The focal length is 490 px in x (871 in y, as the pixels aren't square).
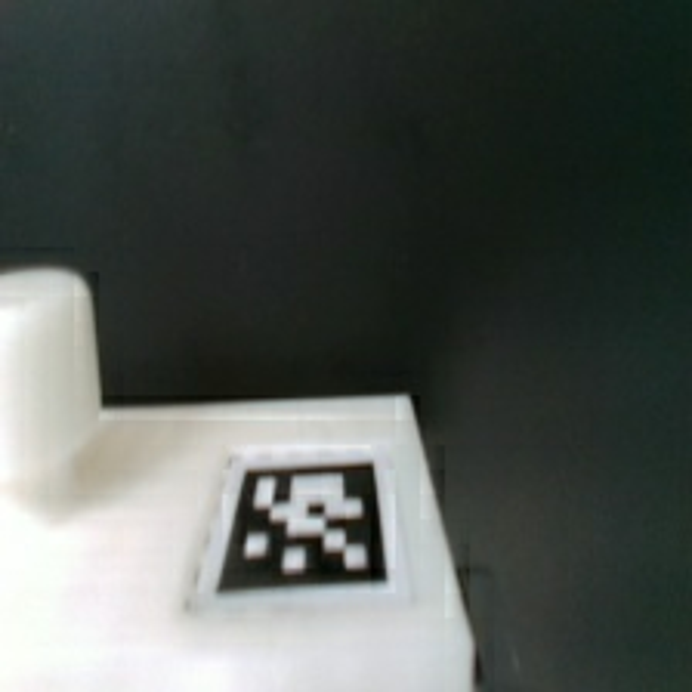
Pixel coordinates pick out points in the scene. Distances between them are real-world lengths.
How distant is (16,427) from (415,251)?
0.223 feet

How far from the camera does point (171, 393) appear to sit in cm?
10.0

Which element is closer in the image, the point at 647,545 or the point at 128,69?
the point at 128,69

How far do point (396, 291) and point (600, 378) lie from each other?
0.045m

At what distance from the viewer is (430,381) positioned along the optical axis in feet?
0.336

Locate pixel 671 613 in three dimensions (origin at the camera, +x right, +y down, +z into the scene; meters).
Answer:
(0.075, 0.036, 0.114)

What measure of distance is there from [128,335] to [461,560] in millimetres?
76

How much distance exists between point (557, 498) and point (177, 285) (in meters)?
0.085

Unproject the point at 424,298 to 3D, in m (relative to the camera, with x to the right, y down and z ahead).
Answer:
(0.015, -0.005, 0.099)

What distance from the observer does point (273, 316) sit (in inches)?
3.88

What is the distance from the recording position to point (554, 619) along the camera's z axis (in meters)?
0.113

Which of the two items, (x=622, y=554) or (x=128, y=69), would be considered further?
(x=622, y=554)

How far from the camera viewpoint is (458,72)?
0.093 m

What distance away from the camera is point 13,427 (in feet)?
0.212

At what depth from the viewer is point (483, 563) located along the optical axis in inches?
4.32

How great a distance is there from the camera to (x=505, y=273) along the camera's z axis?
0.099m
